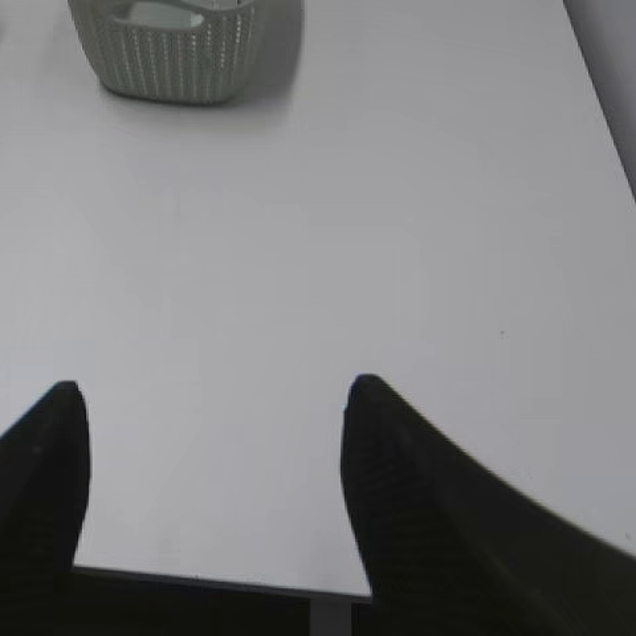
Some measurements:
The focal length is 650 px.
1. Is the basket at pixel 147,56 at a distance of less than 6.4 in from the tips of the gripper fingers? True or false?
false
